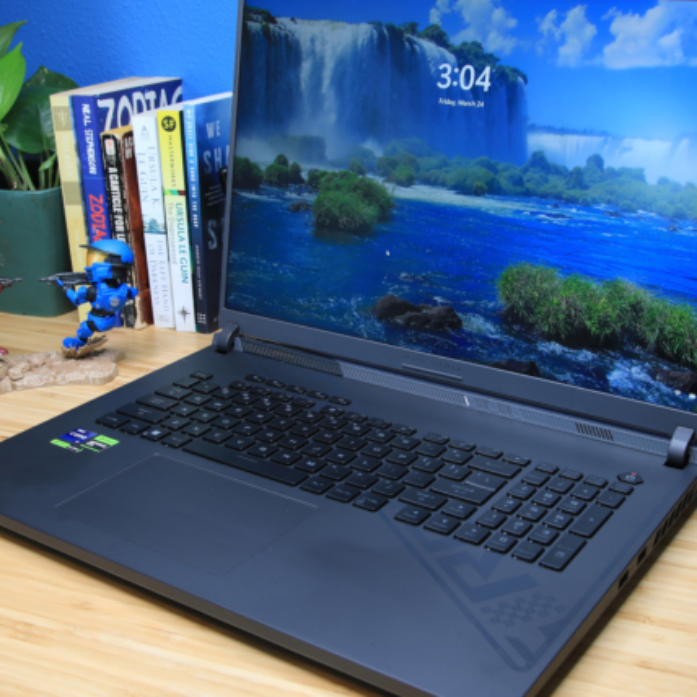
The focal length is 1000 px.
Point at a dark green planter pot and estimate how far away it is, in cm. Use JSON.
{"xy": [13, 243], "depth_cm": 83.5}
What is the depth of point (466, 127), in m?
0.62
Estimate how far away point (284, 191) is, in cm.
70.3
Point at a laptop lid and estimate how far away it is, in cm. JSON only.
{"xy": [504, 184], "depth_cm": 61.5}
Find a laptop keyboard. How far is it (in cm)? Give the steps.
Position in the image: (380, 464)
Endpoints: (96, 420), (600, 523)
Apparent size = √((600 − 96)² + (523 − 420)²) = 514 px
Real size ≈ 29.6 cm
Distance from the camera = focal length × real size ÷ apparent size = 1000 × 29.6 ÷ 514 = 57.6 cm
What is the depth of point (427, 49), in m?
0.64
